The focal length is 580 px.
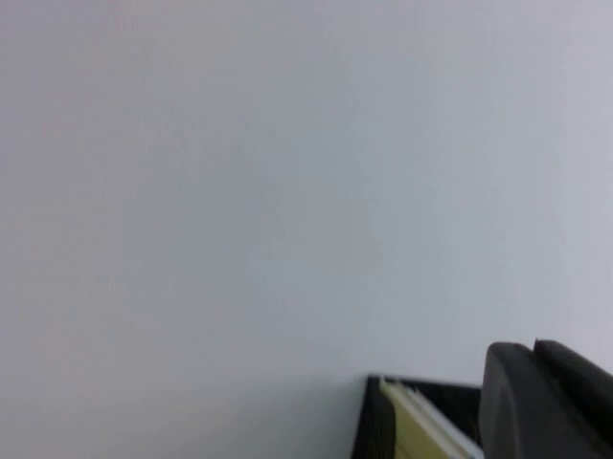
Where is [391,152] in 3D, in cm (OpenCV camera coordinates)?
(8.6, -8.7, 60.6)

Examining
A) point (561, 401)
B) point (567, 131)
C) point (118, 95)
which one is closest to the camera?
point (561, 401)

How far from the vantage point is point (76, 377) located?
574 millimetres

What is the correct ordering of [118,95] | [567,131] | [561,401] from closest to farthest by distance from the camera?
[561,401], [118,95], [567,131]

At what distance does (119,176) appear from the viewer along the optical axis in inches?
22.05

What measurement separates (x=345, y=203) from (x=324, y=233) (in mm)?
39

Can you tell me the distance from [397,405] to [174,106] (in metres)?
0.35

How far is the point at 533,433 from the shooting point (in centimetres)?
8.1

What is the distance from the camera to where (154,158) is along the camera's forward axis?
56.3cm

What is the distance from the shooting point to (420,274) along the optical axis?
62.6 cm

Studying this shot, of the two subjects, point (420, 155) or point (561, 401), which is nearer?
point (561, 401)

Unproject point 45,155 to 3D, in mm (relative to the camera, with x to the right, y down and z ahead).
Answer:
(-245, -75, 548)

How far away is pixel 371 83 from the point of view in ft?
1.95

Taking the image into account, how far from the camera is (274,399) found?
616 mm

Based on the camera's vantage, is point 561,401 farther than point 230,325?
No

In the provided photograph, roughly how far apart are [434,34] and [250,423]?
44.5 cm

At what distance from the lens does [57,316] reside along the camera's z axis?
1.855ft

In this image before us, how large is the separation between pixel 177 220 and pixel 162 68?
146 millimetres

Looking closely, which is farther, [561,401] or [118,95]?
[118,95]

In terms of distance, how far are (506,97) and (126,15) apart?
388 mm

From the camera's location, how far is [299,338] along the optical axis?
0.61 metres

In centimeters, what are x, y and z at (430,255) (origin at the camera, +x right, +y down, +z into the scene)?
(13.0, 2.2, 62.6)

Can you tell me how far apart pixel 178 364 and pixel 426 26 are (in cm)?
42.8
